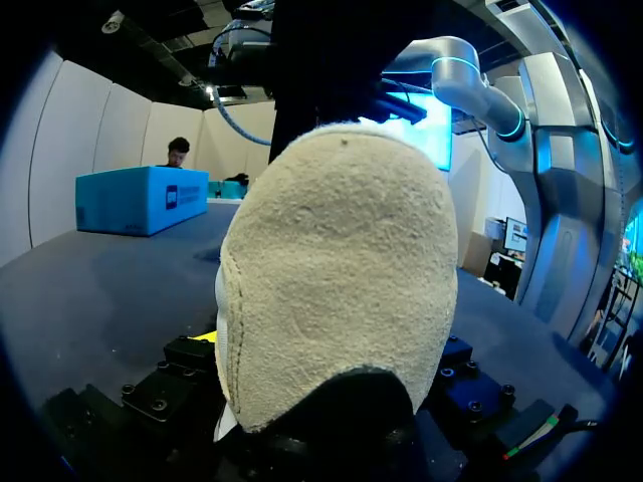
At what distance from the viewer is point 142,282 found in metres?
0.175

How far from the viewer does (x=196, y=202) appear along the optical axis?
56.3 cm

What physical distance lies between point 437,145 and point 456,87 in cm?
129.4

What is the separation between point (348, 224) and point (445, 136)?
69.64 inches

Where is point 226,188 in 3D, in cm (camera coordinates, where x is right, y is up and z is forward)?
(-80.8, 49.8, 167.1)

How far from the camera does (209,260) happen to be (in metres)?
0.272

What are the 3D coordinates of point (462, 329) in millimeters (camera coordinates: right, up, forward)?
(148, -87, 172)

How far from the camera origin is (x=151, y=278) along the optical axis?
7.47 inches

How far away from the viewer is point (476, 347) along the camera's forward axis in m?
0.141

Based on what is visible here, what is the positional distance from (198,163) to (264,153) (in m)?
0.973

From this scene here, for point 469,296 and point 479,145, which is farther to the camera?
point 479,145

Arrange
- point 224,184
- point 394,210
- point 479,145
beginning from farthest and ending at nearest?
point 479,145 > point 224,184 > point 394,210

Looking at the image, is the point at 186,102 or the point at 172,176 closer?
the point at 172,176

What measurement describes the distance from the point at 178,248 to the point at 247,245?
32.5cm

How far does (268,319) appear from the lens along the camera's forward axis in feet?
0.158

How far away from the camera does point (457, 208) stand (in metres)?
2.399

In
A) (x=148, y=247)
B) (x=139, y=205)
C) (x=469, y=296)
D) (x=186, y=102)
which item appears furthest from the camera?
(x=186, y=102)

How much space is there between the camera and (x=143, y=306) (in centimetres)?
14.0

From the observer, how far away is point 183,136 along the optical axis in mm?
2043

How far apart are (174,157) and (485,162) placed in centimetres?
372.5

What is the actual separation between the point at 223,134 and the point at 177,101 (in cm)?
290.0

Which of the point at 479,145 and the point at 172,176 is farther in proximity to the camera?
the point at 479,145

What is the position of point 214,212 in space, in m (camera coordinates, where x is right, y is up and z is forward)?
(-0.364, 0.115, 0.666)
